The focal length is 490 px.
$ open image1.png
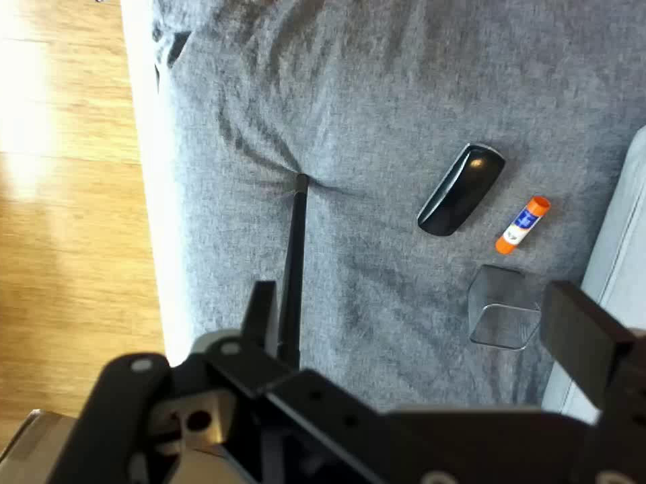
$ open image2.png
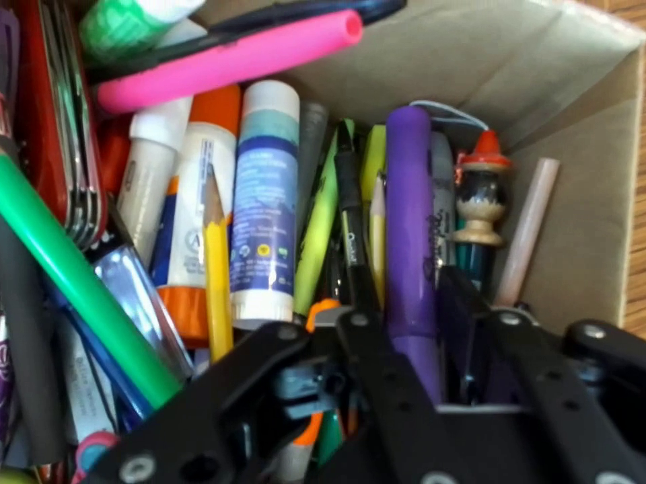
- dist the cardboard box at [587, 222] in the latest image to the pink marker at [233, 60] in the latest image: 118 mm
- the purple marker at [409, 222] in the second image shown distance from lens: 180 mm
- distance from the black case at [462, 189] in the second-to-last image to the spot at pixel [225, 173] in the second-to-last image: 362 mm
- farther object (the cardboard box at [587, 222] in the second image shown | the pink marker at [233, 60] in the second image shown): the cardboard box
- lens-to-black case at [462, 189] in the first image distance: 717 mm
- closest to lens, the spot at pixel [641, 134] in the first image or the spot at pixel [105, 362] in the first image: the spot at pixel [641, 134] in the first image
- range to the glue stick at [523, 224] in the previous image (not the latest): 746 mm
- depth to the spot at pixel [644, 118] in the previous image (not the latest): 690 mm
